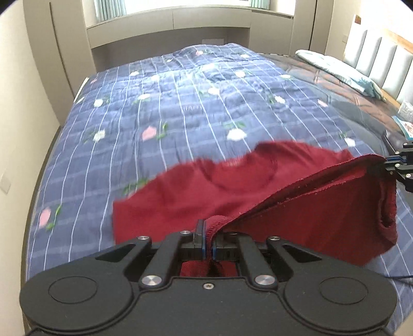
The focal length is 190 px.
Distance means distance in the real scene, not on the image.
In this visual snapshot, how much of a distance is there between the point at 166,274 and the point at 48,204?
1.574 ft

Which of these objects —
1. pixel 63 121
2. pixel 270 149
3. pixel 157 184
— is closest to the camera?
pixel 157 184

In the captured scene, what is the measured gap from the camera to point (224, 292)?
55mm

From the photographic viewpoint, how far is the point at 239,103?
1.931 ft

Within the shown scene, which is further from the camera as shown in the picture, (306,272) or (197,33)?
(197,33)

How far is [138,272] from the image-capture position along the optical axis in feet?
0.241

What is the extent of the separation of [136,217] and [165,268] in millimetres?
278

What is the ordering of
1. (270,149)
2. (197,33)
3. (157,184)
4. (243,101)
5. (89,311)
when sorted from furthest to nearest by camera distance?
(197,33)
(243,101)
(270,149)
(157,184)
(89,311)

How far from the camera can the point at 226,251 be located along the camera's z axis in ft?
0.323

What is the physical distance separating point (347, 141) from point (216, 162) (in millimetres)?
426

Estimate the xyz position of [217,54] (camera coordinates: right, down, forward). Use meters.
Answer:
(0.048, -0.685, 0.914)

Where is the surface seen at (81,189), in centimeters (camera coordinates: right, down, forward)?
(-30.0, 2.6, 38.5)

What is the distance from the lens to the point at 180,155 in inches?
17.76

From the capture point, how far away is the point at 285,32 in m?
1.405

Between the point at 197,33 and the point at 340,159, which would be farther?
the point at 197,33

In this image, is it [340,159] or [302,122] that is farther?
[302,122]

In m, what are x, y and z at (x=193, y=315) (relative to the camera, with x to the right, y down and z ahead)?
(-0.004, 0.039, 0.045)

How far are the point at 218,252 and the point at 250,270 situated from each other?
35 millimetres

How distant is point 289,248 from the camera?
8.6 cm

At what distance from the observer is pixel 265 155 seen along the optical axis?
42.3 cm

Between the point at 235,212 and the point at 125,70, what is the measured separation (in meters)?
0.991

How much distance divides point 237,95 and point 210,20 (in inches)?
47.82

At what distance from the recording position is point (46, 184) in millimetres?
389
